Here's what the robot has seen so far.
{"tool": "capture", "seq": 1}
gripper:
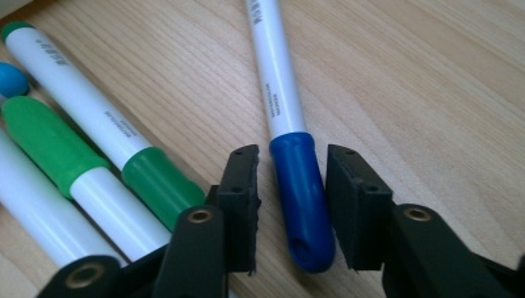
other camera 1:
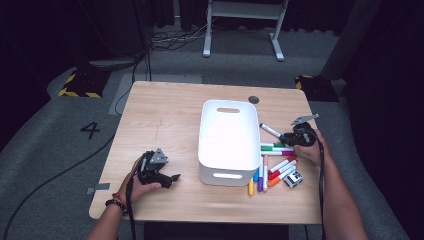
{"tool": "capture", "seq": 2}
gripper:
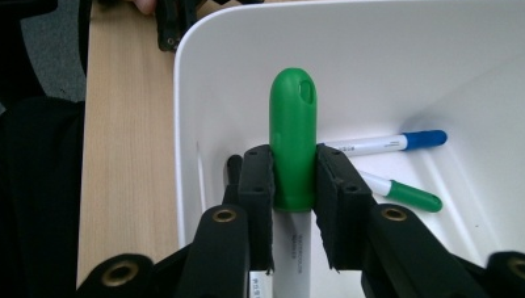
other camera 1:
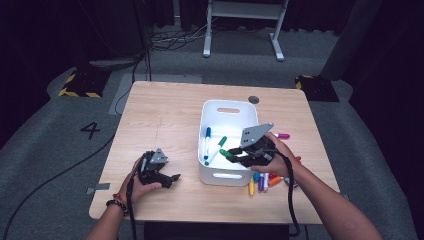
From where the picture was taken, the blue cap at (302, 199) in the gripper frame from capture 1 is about 84 millimetres away.
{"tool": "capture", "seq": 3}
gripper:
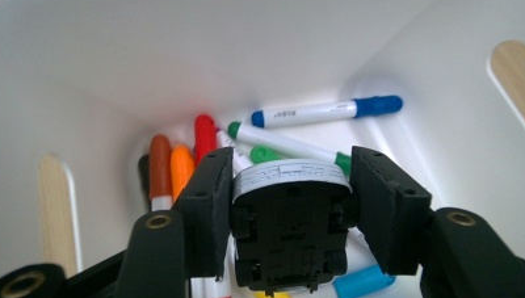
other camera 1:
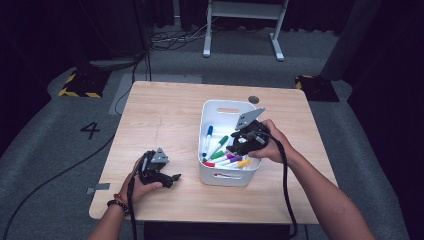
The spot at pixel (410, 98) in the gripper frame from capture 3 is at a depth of 238 millimetres.
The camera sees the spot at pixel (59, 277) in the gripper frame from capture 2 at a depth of 239 millimetres.
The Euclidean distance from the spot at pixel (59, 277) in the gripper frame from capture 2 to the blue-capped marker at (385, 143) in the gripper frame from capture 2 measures 305 millimetres.
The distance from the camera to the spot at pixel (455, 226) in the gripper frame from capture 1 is 108 millimetres.
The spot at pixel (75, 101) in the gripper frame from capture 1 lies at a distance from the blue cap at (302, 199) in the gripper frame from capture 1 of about 95 millimetres.
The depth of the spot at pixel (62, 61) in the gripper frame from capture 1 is 119 millimetres.
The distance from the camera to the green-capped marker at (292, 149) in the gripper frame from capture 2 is 96 millimetres.
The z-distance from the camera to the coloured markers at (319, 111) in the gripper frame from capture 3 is 238 millimetres.
